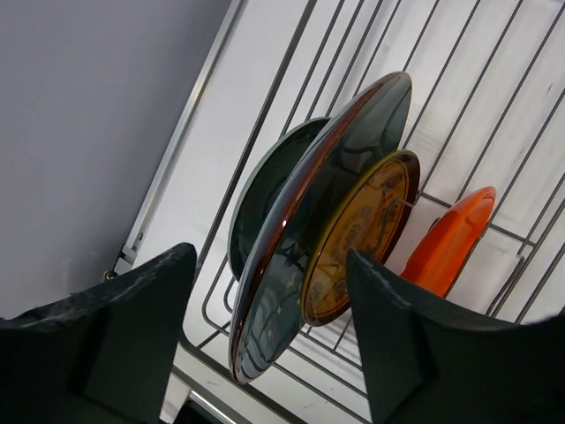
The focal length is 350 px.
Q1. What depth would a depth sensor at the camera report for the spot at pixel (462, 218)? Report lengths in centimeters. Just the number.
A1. 20.3

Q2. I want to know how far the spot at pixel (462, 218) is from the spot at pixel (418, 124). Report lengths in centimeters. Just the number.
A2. 14.7

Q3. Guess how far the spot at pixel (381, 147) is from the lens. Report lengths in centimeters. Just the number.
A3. 20.9

